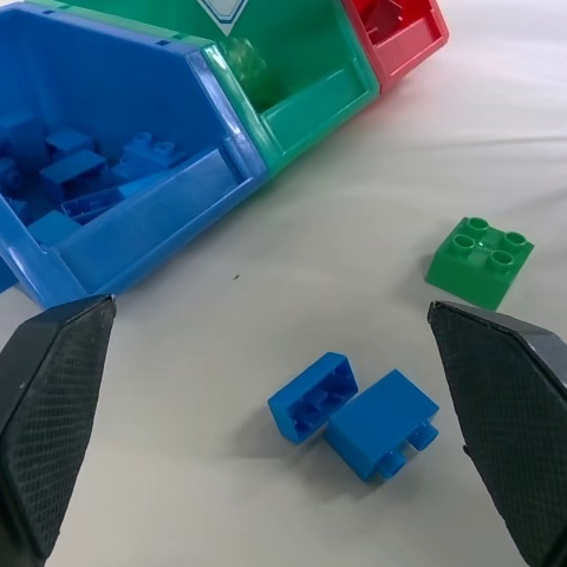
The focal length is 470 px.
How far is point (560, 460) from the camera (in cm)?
6.4
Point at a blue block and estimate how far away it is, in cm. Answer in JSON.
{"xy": [320, 390], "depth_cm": 16.0}
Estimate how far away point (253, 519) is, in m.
0.140
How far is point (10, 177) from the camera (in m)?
0.257
